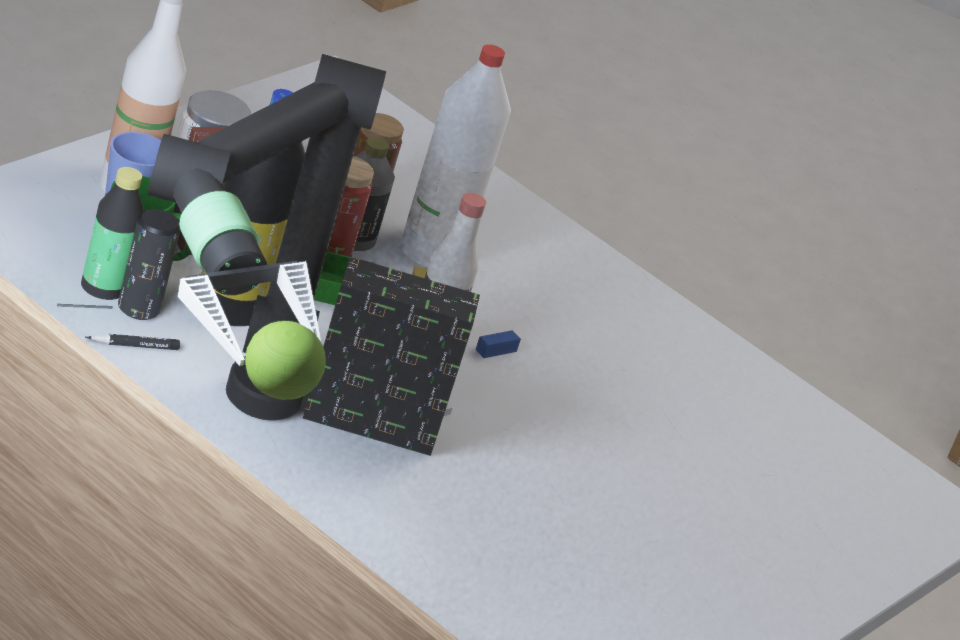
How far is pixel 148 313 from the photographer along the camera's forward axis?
3539 mm

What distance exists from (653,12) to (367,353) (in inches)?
112.67

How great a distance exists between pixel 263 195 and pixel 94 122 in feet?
5.884

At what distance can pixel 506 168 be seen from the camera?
17.903ft

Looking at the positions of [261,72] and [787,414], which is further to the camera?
[261,72]

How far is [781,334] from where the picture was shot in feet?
17.178

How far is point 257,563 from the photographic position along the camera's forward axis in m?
3.038

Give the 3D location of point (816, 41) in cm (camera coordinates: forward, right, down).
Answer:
(623.1, 72.1, -59.7)

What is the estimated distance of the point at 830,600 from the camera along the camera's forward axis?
11.326ft

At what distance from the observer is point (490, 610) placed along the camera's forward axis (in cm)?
327.0

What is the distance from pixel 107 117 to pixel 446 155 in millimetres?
1643

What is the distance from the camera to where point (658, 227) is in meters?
5.427

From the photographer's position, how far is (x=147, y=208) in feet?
11.955

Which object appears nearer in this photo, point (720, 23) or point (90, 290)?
point (90, 290)

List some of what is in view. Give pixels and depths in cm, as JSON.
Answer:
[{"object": "box", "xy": [392, 355], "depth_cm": 340.5}, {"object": "can", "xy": [149, 264], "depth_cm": 349.6}]

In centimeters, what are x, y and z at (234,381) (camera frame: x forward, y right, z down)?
(344.1, -29.0, 7.3)

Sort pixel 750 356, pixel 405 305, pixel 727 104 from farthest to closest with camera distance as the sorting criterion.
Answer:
1. pixel 727 104
2. pixel 750 356
3. pixel 405 305

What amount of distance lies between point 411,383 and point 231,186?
329 mm
